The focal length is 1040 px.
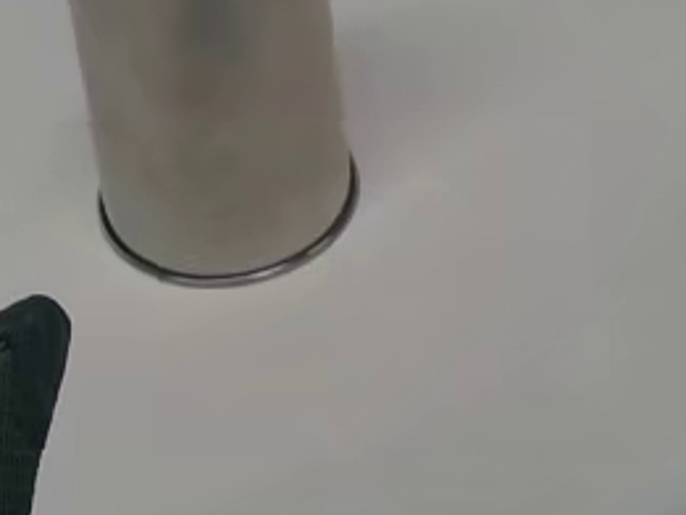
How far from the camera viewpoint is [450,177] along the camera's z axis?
0.240 metres

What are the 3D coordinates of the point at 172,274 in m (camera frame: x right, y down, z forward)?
(-0.037, 0.004, 0.223)

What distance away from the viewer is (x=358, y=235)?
0.230 m

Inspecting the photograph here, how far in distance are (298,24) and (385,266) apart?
2.20 inches

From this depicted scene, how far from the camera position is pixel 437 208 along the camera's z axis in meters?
0.233

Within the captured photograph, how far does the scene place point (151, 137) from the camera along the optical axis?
0.653ft

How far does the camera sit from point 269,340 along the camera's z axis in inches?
8.32

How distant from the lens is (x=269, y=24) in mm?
192

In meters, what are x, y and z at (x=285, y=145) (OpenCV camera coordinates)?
(-0.012, -0.023, 0.210)

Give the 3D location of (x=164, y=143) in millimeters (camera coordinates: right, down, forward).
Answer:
(-34, -22, 200)

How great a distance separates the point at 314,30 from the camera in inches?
8.01

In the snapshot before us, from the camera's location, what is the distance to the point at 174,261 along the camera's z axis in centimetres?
21.9

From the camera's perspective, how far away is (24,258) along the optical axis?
0.230 m
